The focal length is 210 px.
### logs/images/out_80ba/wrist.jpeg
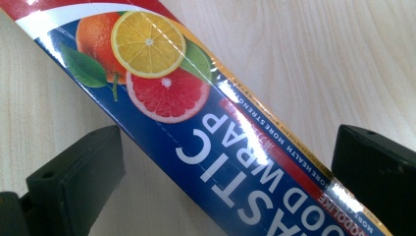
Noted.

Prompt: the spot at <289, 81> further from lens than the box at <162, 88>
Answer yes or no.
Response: yes

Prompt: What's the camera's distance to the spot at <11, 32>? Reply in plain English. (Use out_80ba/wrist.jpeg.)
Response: It's 13.3 cm away.

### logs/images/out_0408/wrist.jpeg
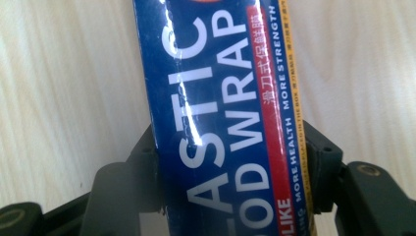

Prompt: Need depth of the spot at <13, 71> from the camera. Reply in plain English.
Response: I'd say 11.3 cm.

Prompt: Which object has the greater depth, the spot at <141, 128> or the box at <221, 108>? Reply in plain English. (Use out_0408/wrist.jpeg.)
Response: The spot at <141, 128>.

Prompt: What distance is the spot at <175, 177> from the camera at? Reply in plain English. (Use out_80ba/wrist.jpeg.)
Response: I'd say 8.4 cm.

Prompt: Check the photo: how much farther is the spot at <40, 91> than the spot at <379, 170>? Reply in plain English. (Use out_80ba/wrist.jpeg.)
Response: The gap is 6.2 cm.

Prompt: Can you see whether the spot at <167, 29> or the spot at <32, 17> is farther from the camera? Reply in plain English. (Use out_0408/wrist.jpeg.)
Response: Farther: the spot at <32, 17>

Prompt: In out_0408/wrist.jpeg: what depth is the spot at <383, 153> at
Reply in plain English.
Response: Estimated at 13.4 cm.

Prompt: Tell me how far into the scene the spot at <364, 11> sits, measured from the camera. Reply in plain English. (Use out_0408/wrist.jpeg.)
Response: The spot at <364, 11> sits about 13.1 cm away.

